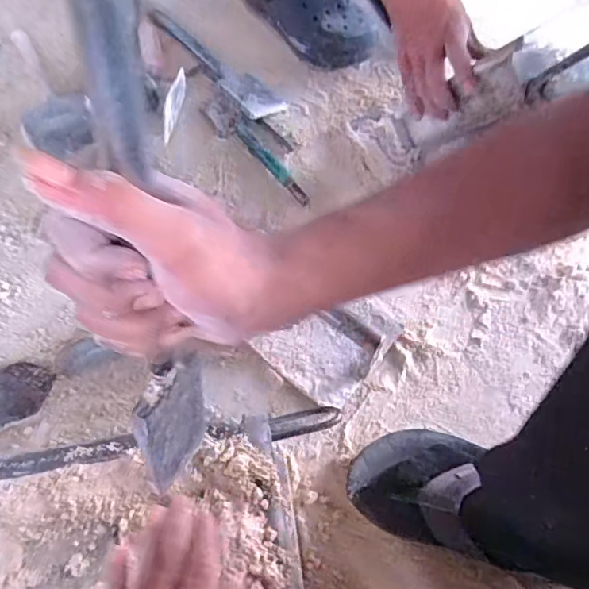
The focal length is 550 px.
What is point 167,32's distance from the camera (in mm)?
859

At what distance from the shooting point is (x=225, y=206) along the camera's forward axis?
0.735 m

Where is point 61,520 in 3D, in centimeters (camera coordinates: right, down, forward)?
(-17.5, 17.0, 40.6)

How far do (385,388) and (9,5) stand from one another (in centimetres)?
83.4

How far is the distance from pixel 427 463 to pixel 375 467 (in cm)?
5.0

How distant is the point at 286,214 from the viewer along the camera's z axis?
0.722 m

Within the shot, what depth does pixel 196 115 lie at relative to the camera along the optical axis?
30.96 inches

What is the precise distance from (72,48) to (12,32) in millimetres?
105

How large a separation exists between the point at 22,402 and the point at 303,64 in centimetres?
62.1

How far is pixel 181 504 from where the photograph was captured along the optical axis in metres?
0.357

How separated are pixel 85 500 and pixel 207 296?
0.887ft

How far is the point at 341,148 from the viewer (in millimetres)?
781

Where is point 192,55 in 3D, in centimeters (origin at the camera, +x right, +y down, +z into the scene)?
(-15.5, -36.2, 84.5)

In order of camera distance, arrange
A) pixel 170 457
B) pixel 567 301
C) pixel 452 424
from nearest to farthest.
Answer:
pixel 170 457, pixel 452 424, pixel 567 301

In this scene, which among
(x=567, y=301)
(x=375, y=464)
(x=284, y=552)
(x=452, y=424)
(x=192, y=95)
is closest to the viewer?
(x=284, y=552)

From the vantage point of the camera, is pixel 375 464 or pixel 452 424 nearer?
pixel 375 464

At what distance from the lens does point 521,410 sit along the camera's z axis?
607mm

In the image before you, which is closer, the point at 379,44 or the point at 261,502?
the point at 261,502

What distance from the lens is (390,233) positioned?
27.7 cm

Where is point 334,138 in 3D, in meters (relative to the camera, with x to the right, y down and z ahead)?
(0.057, -0.221, 0.793)

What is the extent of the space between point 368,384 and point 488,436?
137mm

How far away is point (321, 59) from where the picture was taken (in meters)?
0.845

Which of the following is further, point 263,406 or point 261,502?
point 263,406
